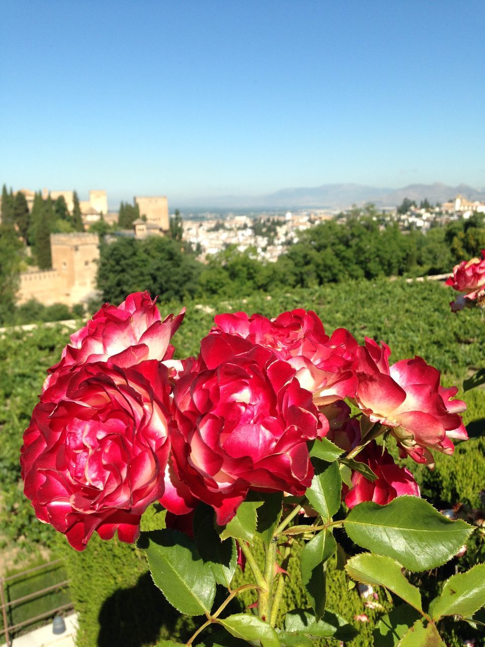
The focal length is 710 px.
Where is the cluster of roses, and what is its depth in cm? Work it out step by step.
Position in the image: (218, 416)
Edge pixels: (24, 435), (464, 403)
Size in pixels = √((464 - 24)² + (435 - 403)²) = 441 px
Real size ≈ 24.2 cm
Depth = focal length × real size / size in pixels = 710 × 24.2 / 441 = 39.0 cm
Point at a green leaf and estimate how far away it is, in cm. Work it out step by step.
Position in the image: (407, 533)
Edge pixels: (344, 521), (464, 542)
Size in pixels = √((464 - 344)² + (542 - 521)²) = 122 px
Real size ≈ 7.2 cm
Depth = focal length × real size / size in pixels = 710 × 7.2 / 122 = 41.9 cm
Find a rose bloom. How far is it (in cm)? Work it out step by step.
Position in the image: (239, 427)
Edge pixels: (217, 522), (261, 346)
Size in pixels = √((261 - 217)² + (522 - 346)²) = 181 px
Real size ≈ 9.6 cm
Depth = focal length × real size / size in pixels = 710 × 9.6 / 181 = 37.7 cm
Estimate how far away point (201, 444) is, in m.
0.361
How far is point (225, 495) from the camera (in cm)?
37.1
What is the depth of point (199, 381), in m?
0.374
